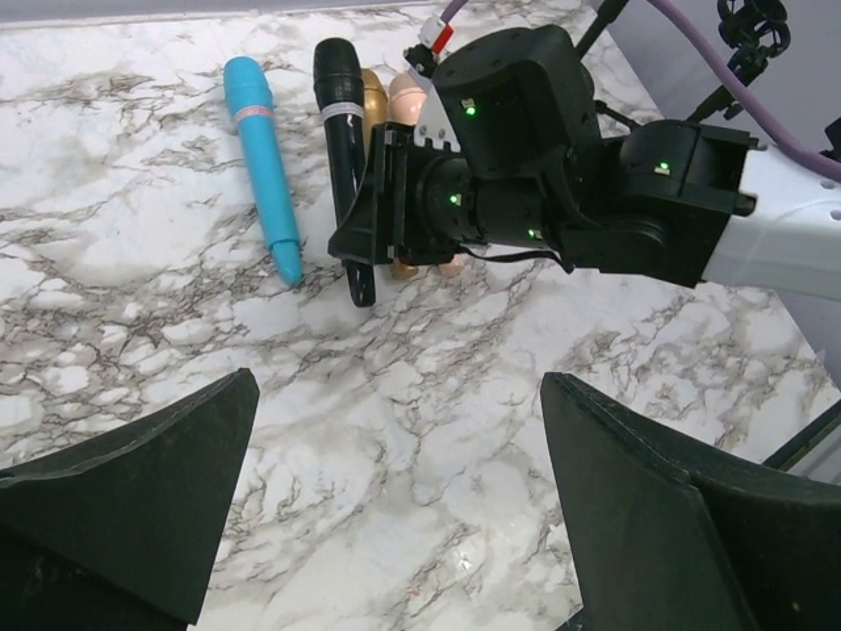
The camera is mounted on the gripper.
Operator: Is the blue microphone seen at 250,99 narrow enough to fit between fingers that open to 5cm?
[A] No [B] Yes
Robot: B
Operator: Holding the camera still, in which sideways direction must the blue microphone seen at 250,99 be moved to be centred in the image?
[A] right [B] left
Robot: A
